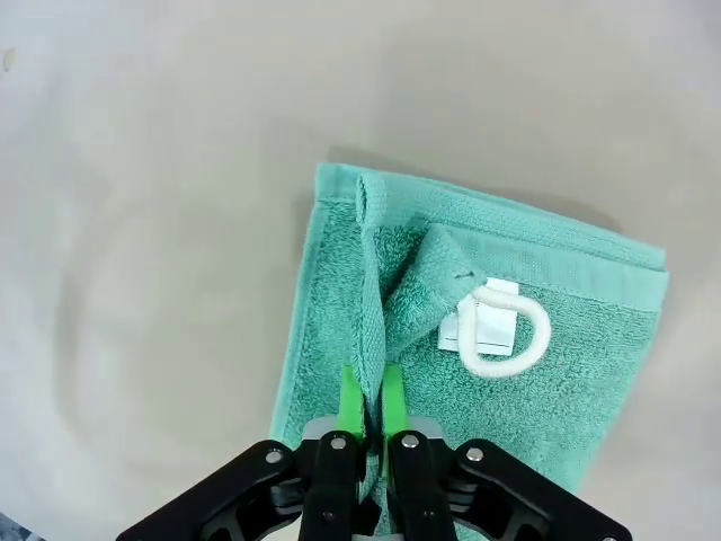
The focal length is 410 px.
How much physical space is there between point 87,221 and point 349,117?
16.3 centimetres

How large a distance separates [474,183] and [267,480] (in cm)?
15.0

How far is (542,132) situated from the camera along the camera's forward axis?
17.1cm

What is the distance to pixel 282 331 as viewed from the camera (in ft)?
0.678

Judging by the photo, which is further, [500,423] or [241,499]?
[500,423]

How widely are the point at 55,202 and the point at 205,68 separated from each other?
129 mm

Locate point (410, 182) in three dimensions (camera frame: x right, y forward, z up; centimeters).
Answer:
(1.9, 15.7, 3.7)

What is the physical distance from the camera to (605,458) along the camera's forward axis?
0.212 m

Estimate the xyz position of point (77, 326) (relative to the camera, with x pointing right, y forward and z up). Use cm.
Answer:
(-18.7, 22.1, -3.2)

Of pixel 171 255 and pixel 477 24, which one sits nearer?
pixel 477 24

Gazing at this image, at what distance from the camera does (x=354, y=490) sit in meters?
0.084

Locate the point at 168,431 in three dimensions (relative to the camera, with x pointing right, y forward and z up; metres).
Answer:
(-0.127, 0.233, -0.100)

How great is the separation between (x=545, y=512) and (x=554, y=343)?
0.097 metres

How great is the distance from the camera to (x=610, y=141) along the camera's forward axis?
0.550ft

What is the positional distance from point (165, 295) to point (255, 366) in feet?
0.210

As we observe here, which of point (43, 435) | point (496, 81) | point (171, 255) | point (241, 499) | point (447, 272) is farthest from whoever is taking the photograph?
point (43, 435)

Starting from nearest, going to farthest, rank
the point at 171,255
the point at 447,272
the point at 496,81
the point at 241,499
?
the point at 241,499
the point at 447,272
the point at 496,81
the point at 171,255

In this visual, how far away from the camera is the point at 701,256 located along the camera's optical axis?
0.575 ft

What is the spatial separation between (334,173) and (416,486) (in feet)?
0.427

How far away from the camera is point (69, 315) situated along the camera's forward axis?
22.0 centimetres

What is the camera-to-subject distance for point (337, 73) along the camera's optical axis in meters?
0.173

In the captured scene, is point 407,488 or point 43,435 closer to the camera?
point 407,488

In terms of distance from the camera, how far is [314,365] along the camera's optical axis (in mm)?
180
